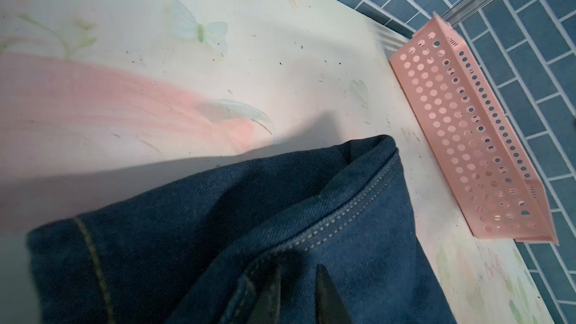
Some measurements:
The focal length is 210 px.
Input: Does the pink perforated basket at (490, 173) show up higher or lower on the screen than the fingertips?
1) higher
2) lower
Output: 1
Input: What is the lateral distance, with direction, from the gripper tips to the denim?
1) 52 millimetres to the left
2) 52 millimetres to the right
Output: 1
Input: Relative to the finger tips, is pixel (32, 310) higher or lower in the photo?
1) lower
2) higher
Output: 1
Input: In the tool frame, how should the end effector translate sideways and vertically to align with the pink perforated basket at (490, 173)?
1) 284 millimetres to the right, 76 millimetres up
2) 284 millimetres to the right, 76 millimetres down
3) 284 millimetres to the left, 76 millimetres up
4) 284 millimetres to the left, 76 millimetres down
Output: 2
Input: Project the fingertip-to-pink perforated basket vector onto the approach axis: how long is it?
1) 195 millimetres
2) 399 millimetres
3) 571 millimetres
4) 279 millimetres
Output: 1
